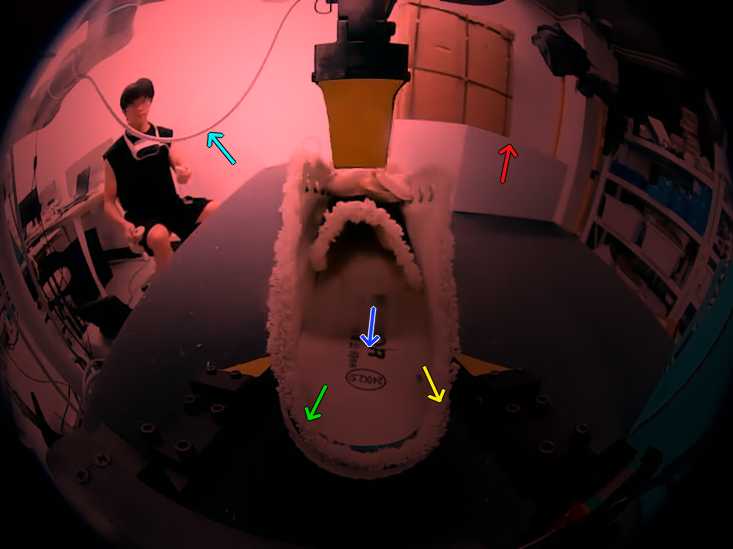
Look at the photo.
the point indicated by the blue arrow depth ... 4.2 inches
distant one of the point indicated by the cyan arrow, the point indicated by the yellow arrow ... the point indicated by the cyan arrow
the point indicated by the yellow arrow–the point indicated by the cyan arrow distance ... 70.2 inches
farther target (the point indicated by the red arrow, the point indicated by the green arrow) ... the point indicated by the red arrow
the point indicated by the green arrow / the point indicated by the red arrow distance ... 16.9 inches
